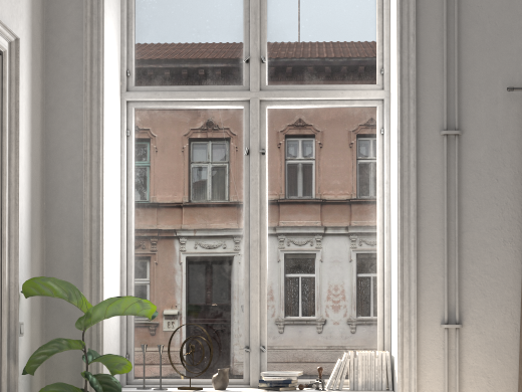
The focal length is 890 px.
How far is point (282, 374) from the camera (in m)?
5.713
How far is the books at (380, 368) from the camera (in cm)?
573.6
